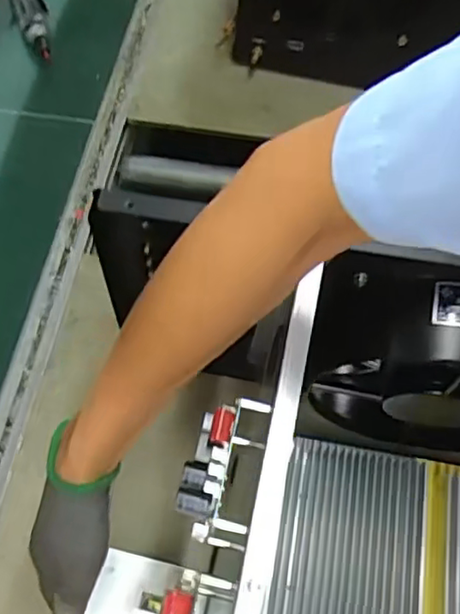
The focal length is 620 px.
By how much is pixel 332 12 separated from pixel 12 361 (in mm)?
620

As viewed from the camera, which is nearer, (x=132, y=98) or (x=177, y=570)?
(x=177, y=570)

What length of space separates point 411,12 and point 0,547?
0.834 meters

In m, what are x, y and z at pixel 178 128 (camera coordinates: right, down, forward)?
(-0.074, -0.248, 0.878)

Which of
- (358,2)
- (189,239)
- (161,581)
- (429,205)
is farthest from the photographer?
(358,2)

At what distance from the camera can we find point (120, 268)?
1.762 feet

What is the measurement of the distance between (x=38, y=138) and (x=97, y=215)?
462 mm

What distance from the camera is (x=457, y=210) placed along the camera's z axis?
263mm

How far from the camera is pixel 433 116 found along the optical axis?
257 mm

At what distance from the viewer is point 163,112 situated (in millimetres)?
885

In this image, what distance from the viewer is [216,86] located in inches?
37.21

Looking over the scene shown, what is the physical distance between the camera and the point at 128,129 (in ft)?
2.889

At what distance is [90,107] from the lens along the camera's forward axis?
2.985 ft

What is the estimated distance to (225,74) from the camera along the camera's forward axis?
93.7 centimetres

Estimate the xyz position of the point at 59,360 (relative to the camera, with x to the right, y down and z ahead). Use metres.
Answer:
(-0.199, 0.063, 0.709)

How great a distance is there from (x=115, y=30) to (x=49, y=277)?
42.3cm

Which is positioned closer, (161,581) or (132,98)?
(161,581)

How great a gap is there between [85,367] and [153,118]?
1.251ft

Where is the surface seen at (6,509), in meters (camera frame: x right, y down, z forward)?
(-0.234, 0.212, 0.629)

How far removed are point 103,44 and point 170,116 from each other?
17.0 centimetres

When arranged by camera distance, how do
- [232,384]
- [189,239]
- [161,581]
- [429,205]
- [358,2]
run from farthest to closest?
[358,2], [232,384], [161,581], [189,239], [429,205]

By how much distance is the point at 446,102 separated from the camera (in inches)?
9.97

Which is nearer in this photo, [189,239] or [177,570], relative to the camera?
[189,239]
